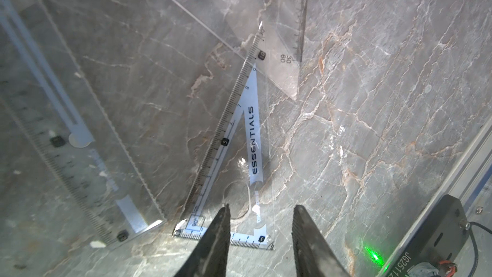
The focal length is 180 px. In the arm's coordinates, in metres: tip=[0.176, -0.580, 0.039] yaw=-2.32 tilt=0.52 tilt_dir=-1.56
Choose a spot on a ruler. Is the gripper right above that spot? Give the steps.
Ruler: pixel (80, 150)
Spot straight below the gripper: (250, 199)
Offset right in the picture ≈ -0.076 m
Offset up in the picture ≈ 0.038 m
Picture right, in the arm's axes = (cos(yaw), sin(yaw)) = (cos(-2.32), sin(-2.32)) = (-0.681, -0.732)
Picture up, in the arm's axes = (-sin(yaw), cos(yaw)) = (0.732, -0.681)
Move = offset right × picture right + offset up × picture up = -0.076 × (-0.681, -0.732) + 0.038 × (0.732, -0.681) = (0.080, 0.030) m
Target = tip + move = (0.176, -0.580) + (0.080, 0.030) = (0.256, -0.550) m
Length of the move = √(0.080² + 0.030²) = 0.085 m
Lined up (within 0.02 m)? 0.085 ≥ 0.02, so no
